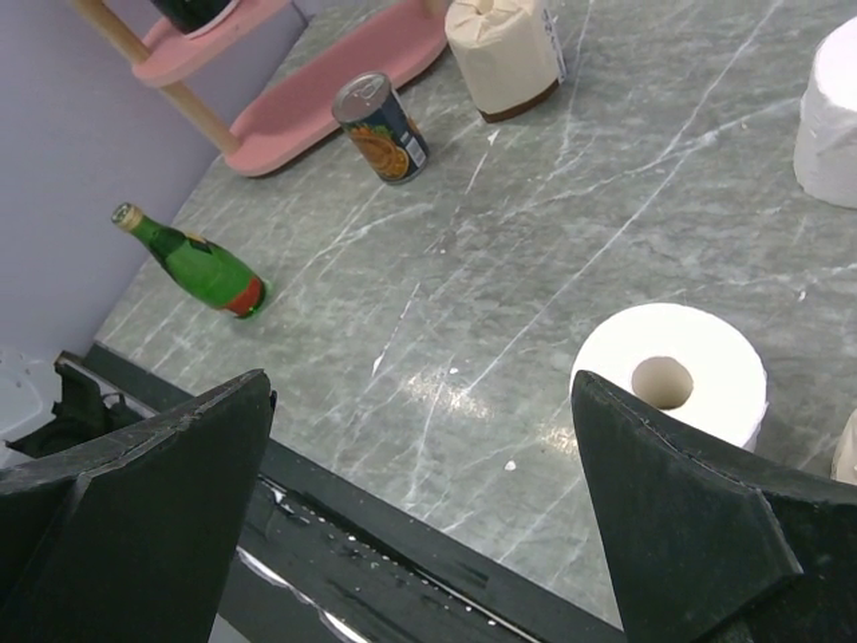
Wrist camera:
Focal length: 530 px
Q: So that the arms' paths don't cross, which object should the left-hand arm in the image handle, the green bottle seen at <197, 264> or the paper towel roll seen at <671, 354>?
A: the green bottle
Q: Switching sharp focus from the paper towel roll to the green bottle seen at <197, 264>, should the focus distance move farther or nearer?
A: farther
Q: Would the lens need a shorter focus distance for the green bottle seen at <197, 264> than for the paper towel roll?
A: no
Q: From the camera's view, which way should the paper towel roll be slid if it is meant to get closer to the green bottle seen at <197, 264> sideways: right or left?
A: left
